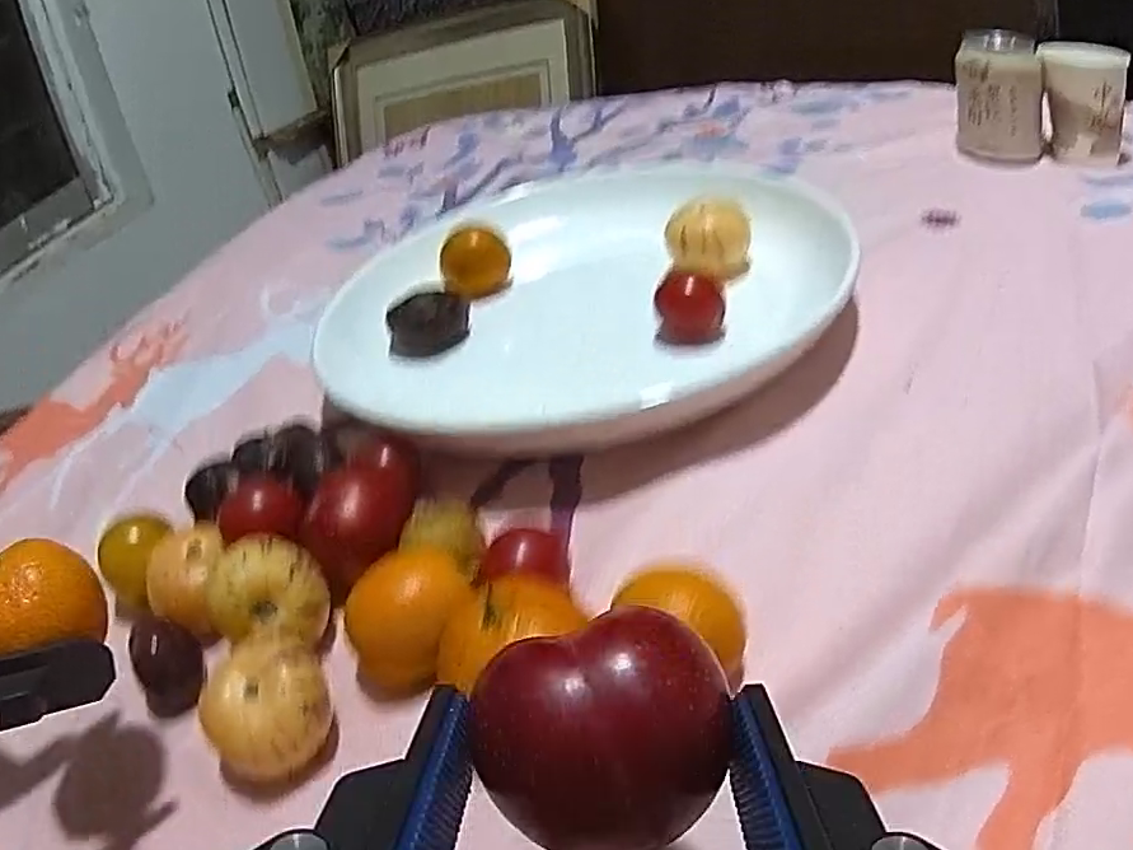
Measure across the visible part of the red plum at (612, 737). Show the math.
Real span ≈ 3.9 cm
Opposite edges: (481, 782), (730, 697)
Span in the image = sqrt((730 - 481)^2 + (782 - 697)^2) = 263 px
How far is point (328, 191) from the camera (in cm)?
67.1
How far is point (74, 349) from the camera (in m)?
1.200
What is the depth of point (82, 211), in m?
1.224
